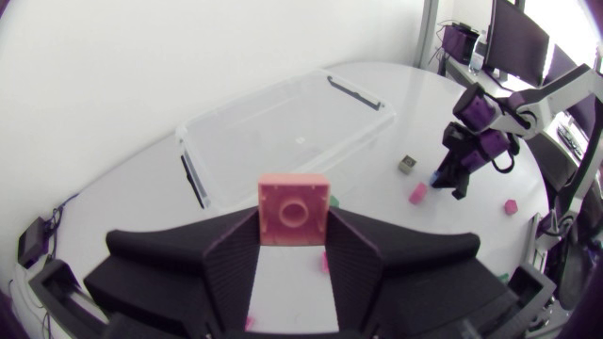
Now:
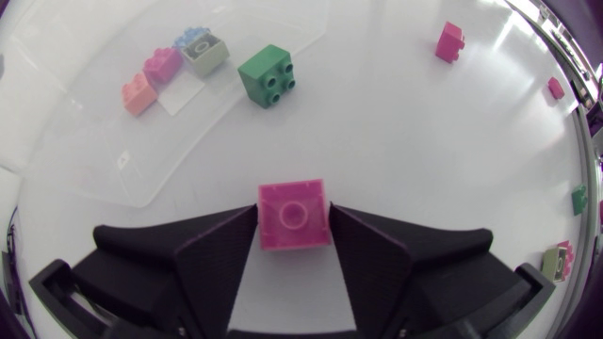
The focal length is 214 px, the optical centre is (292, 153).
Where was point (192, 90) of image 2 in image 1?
hidden
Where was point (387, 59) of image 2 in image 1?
[381, 203]
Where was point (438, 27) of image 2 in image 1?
[421, 178]
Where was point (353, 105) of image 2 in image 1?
hidden
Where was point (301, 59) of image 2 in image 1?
[342, 198]
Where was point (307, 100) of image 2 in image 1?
hidden
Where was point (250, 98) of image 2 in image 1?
hidden
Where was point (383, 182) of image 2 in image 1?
hidden
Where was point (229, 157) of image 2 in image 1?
hidden
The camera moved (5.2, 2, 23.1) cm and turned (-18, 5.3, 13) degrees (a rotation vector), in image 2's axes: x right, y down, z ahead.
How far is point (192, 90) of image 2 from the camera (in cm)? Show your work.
Match in image 1: hidden, so can't triangulate
Depth ≈ 16.6 cm
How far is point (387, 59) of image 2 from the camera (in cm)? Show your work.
Match in image 1: (381, 203)
Lens distortion: too large to triangulate
Depth ≈ 16.1 cm
